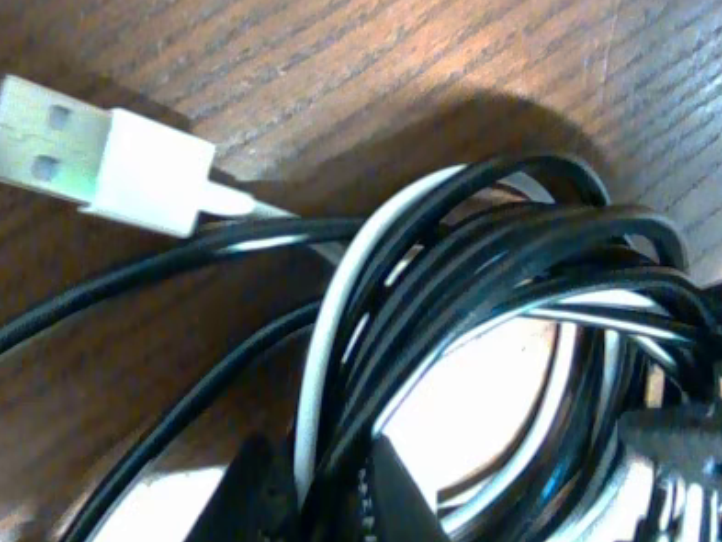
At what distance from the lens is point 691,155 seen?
125 millimetres

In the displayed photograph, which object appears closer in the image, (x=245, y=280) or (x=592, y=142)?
(x=245, y=280)

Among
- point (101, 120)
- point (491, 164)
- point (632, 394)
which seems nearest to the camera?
point (101, 120)

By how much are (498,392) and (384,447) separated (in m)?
0.039

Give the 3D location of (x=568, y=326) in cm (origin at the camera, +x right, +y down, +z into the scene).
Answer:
(4.0, 1.1, 11.9)

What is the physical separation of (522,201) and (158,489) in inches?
3.08

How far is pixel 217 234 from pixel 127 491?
0.043 metres

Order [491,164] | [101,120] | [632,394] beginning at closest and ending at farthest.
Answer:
[101,120] < [491,164] < [632,394]

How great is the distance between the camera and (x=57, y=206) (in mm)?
77

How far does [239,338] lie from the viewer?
94mm

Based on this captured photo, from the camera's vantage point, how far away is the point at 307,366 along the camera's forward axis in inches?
3.58

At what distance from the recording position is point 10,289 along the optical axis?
77 millimetres

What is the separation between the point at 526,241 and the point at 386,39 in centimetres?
3.8

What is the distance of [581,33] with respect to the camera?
10.4 centimetres

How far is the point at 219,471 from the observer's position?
0.327 ft

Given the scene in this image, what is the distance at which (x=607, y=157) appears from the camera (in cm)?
11.6

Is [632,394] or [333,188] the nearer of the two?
[333,188]

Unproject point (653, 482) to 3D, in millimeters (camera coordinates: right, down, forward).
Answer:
(66, 48, 141)

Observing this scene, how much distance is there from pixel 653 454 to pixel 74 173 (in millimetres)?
115

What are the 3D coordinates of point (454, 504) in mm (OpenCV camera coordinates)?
(19, 48, 124)

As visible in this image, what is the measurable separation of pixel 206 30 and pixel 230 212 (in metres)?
0.025

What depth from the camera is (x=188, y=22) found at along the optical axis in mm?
77
